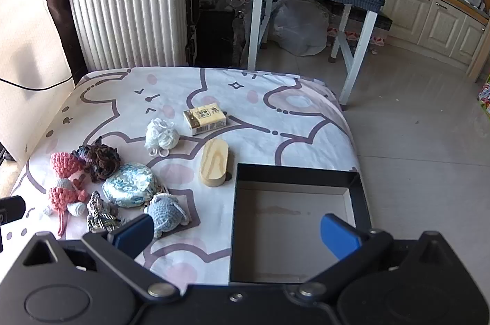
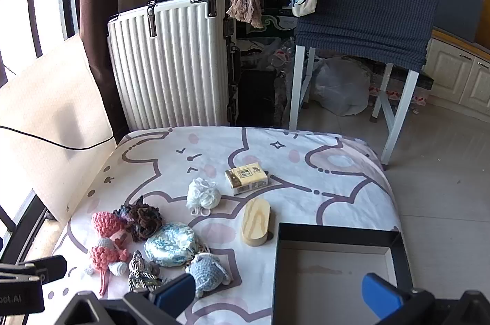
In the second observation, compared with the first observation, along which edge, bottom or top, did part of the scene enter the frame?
Top
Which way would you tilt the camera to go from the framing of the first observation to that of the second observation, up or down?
Up
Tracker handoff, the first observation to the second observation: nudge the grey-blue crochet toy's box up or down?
Down
